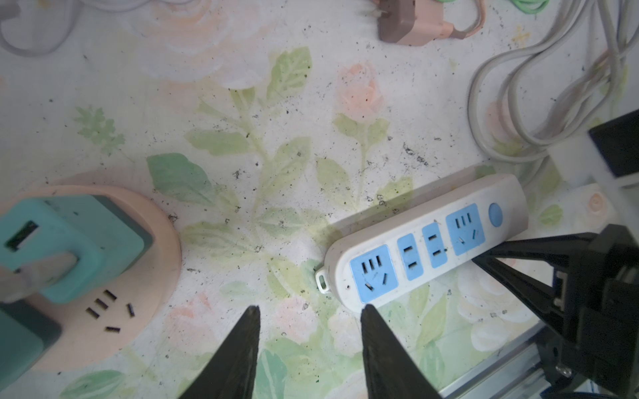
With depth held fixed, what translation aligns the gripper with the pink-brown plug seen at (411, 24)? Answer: Right by 0.080 meters and up by 0.121 meters
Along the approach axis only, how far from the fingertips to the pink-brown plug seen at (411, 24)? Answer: About 0.158 meters
